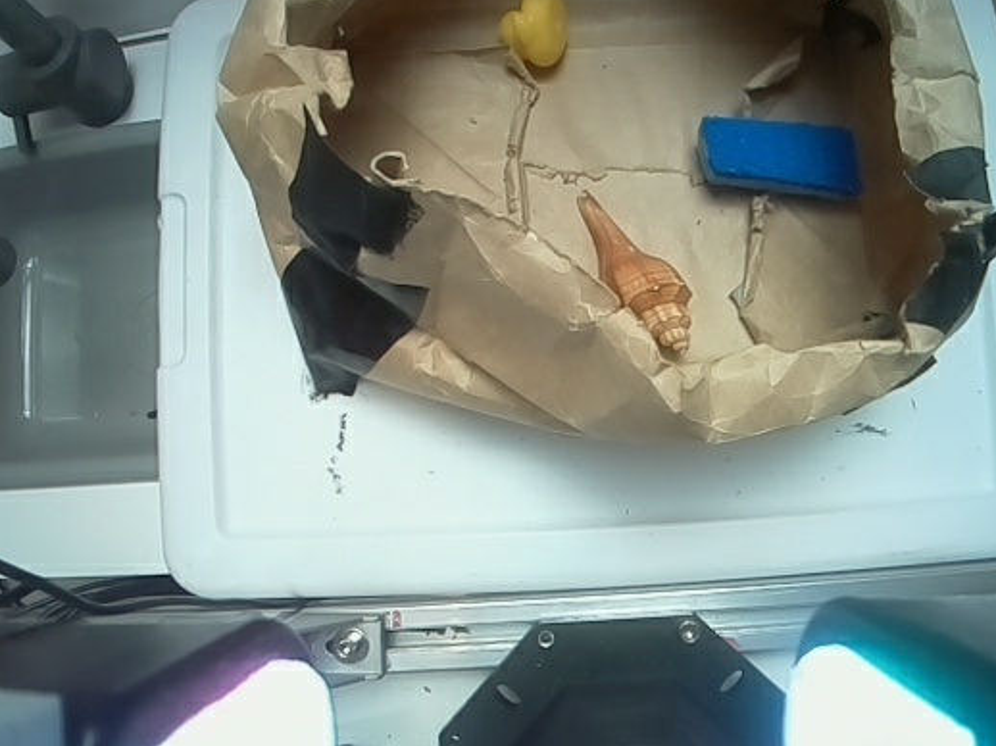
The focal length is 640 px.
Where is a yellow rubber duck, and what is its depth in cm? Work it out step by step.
Position in the image: (535, 22)
Opposite edges: (500, 25), (566, 25)
Size in pixels = 566 - 500 = 66 px
Real size ≈ 3.1 cm
Depth = focal length * real size / size in pixels = 640 * 3.1 / 66 = 30.1 cm
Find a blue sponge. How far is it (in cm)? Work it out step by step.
Position in the image: (777, 156)
Opposite edges: (698, 149), (857, 165)
Size in pixels = sqrt((857 - 698)^2 + (165 - 149)^2) = 160 px
Real size ≈ 7.2 cm
Depth = focal length * real size / size in pixels = 640 * 7.2 / 160 = 28.8 cm
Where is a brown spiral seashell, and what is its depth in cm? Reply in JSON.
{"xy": [639, 281], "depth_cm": 27.3}
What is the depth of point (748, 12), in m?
0.289
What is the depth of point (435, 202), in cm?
17.7
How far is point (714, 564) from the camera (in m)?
0.300
